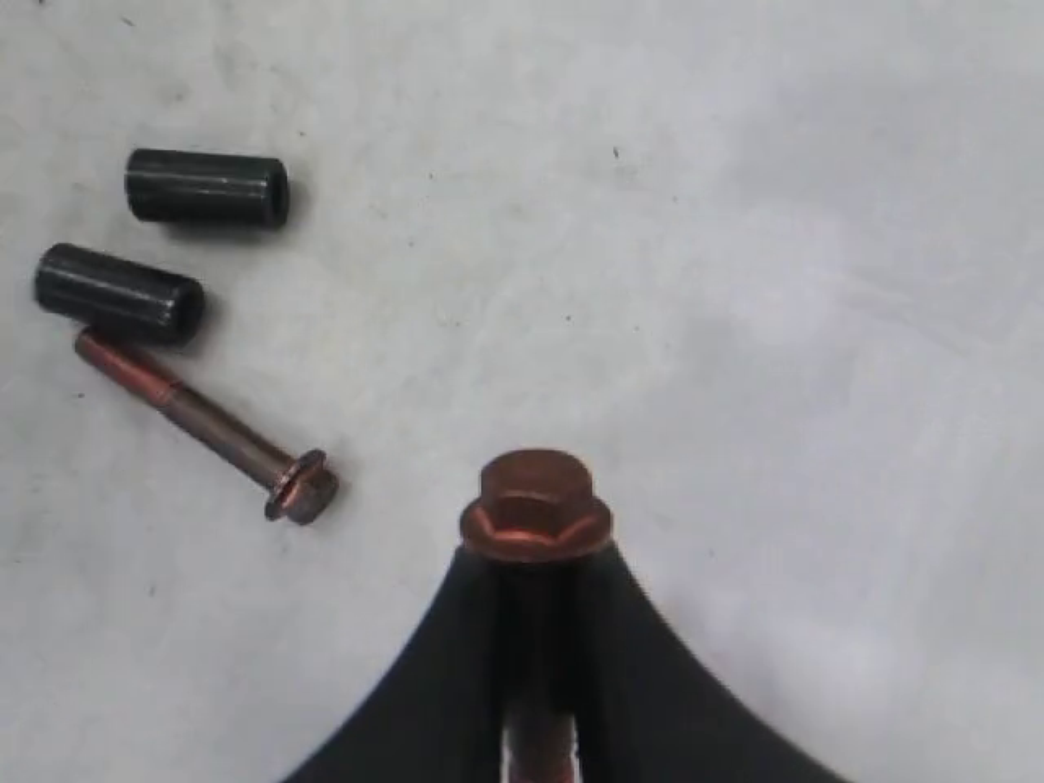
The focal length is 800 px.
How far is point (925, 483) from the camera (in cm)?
20.9
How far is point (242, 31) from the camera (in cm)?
20.0
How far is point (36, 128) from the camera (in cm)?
20.1
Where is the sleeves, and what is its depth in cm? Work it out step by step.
Position in the image: (206, 186)
Endpoints: (205, 223), (209, 154)
Size in the image = sqrt((209 - 205)^2 + (223 - 154)^2) = 69 px
Actual size ≈ 1.6 cm
Depth = focal length * actual size / size in the image = 800 * 1.6 / 69 = 18.6 cm
